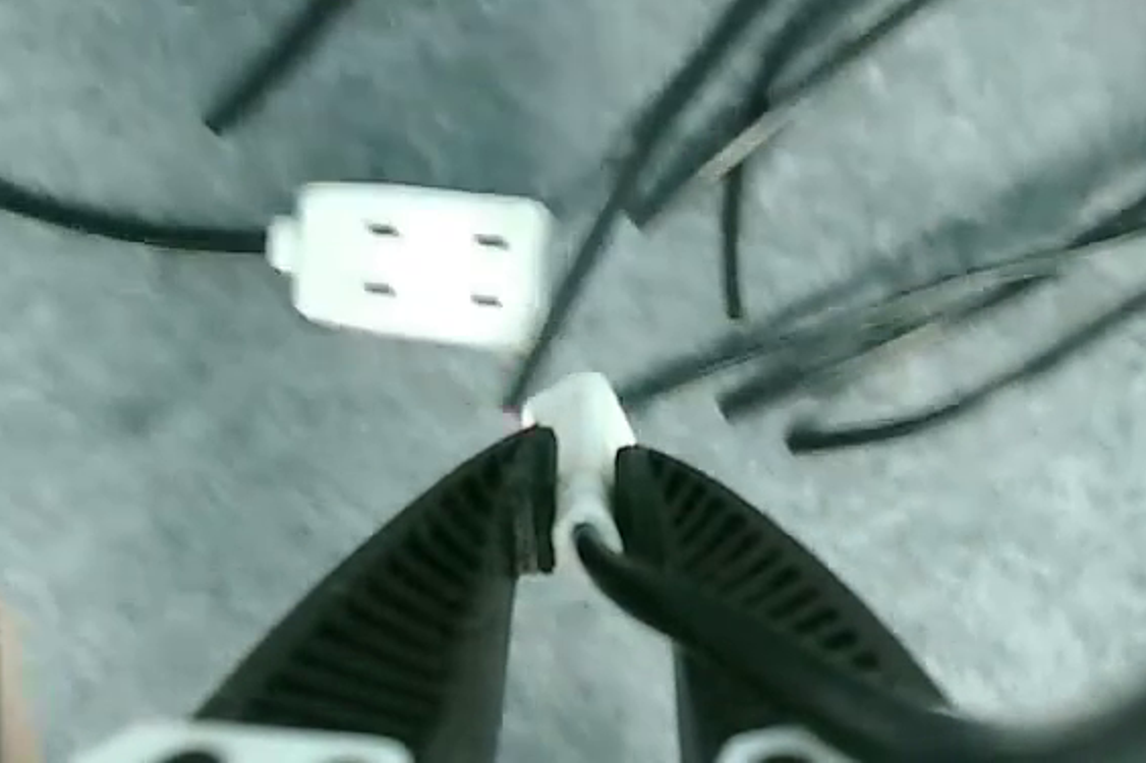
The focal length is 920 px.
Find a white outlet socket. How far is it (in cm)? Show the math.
Position in the image: (410, 259)
Edges: (265, 244), (550, 280)
Size in pixels = √((550 - 265)² + (280 - 244)²) = 287 px
Actual size ≈ 6.2 cm
Depth = focal length × actual size / size in pixels = 920 × 6.2 / 287 = 19.9 cm
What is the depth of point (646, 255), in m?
0.205
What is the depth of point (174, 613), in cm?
21.2
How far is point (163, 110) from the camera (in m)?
0.200
